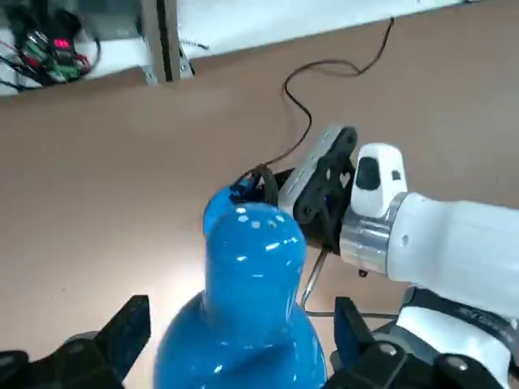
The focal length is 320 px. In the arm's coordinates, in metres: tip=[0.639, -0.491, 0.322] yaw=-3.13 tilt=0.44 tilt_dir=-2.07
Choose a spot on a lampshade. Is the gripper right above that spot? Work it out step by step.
Lampshade: at (246, 324)
Spot straight below the gripper: (244, 300)
Offset right in the image ~ -0.003 m
Offset up in the image ~ -0.007 m
Image right, in the arm's axes = (cos(yaw), sin(yaw)) = (cos(-3.13), sin(-3.13)) = (-1.000, -0.012)
Image up, in the arm's axes = (-sin(yaw), cos(yaw)) = (0.012, -1.000)
Move = offset right * image right + offset up * image up = -0.003 * (-1.000, -0.012) + (-0.007) * (0.012, -1.000) = (0.003, 0.007) m
Target = tip + move = (0.639, -0.491) + (0.003, 0.007) = (0.642, -0.484) m
Length of the move = sqrt(0.003**2 + 0.007**2) = 0.008 m
Lined up (within 0.02 m)? 0.008 < 0.02, so yes
